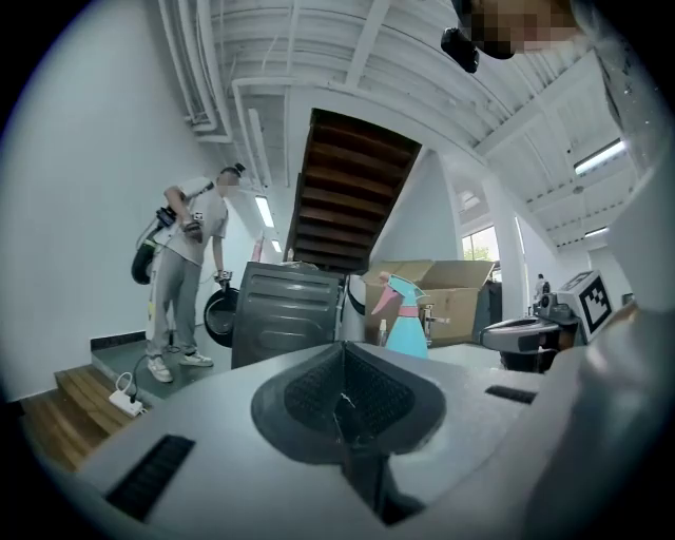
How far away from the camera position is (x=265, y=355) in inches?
26.52

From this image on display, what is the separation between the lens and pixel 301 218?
6.914 ft

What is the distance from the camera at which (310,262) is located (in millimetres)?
2547

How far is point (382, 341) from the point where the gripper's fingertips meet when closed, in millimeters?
480

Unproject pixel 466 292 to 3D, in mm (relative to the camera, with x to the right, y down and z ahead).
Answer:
(693, 141, 732)

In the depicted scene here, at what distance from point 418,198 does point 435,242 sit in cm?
64.7

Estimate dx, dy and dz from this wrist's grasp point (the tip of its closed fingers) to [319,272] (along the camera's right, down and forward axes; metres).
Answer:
(-0.118, -0.023, 0.721)

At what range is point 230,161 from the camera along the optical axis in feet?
5.884

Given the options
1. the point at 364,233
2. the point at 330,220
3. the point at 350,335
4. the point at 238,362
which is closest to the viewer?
the point at 238,362

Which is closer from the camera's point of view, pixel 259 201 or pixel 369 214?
pixel 369 214

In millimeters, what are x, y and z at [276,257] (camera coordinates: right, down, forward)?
(-1747, -252, 4231)

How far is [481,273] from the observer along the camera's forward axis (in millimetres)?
831

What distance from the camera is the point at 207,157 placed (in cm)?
142.0

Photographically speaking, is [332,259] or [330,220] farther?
[332,259]

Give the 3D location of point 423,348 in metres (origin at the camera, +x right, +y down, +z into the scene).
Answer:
(0.130, 0.128, 0.216)

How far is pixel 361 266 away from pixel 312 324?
2.048 m

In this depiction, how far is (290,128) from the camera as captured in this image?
1.308m

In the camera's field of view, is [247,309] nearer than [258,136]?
Yes

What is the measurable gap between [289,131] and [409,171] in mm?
1445

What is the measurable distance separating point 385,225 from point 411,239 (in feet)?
2.178

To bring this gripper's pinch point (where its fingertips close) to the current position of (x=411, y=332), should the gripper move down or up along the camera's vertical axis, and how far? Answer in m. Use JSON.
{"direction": "down", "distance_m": 0.048}

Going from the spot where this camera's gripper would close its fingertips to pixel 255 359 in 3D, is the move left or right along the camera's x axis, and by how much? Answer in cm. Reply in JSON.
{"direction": "left", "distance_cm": 41.7}

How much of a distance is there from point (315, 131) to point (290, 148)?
387 millimetres

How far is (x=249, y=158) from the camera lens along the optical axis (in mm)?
1601

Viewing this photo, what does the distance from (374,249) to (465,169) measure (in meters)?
1.784

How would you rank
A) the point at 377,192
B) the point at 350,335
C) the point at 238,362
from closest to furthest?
the point at 238,362, the point at 350,335, the point at 377,192

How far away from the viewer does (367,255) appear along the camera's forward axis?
263.8 cm
